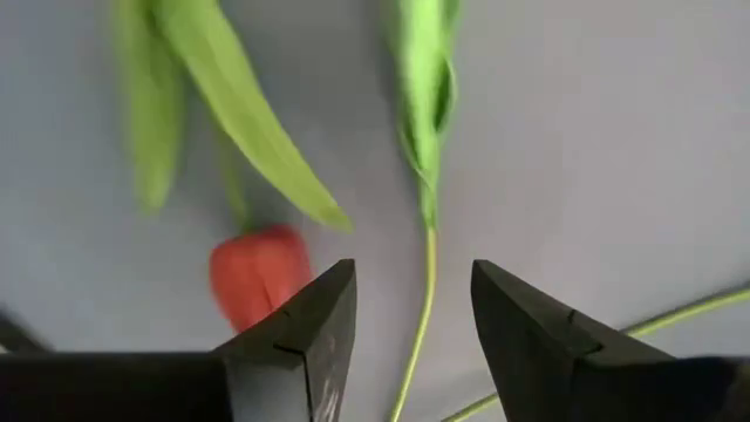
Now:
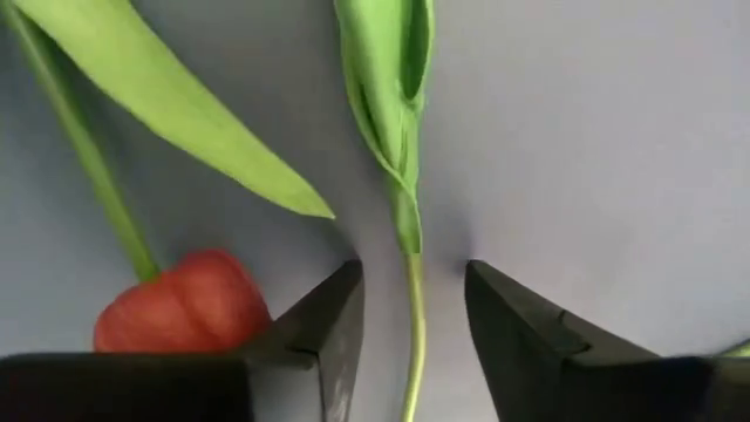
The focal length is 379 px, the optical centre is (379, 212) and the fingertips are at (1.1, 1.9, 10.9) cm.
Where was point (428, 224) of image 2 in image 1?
[444, 202]
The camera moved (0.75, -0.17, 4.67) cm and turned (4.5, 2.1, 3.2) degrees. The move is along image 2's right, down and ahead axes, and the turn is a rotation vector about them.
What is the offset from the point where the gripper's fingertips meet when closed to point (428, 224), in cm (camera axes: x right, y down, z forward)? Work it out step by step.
Match in image 1: (444, 202)
Lens distortion: small
With the camera's turn undone = (444, 202) rotated by (-4.5, -2.1, -3.2) degrees = (430, 229)
Parallax in y = 229 - 224 = 5 px, too small to triangulate
Estimated depth ~ 10.5 cm
Right of the camera = (x - centre x) * depth / focal length = (428 - 379) * 10.5 / 379 = 1.4 cm
Down from the camera = (y - centre y) * depth / focal length = (224 - 212) * 10.5 / 379 = 0.3 cm
From the fingertips = (right, down, depth) - fingertips = (1.4, 0.3, 10.5) - (1.1, 1.9, 10.9) = (0.3, -1.6, -0.4) cm
If I closed now, would that point be between the fingertips? maybe
